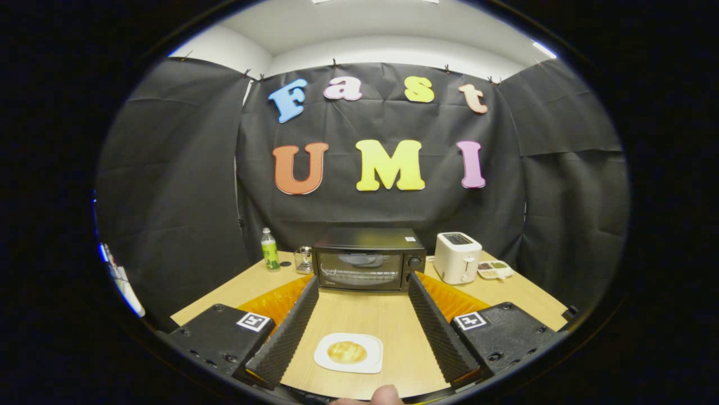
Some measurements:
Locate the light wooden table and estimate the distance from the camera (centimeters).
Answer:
(387, 320), 40.3 centimetres
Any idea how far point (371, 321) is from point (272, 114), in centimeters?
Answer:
Approximately 131.4 centimetres.
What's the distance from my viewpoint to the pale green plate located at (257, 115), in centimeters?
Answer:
No pale green plate visible.
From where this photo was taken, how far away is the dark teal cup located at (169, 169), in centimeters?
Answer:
Not in the image.
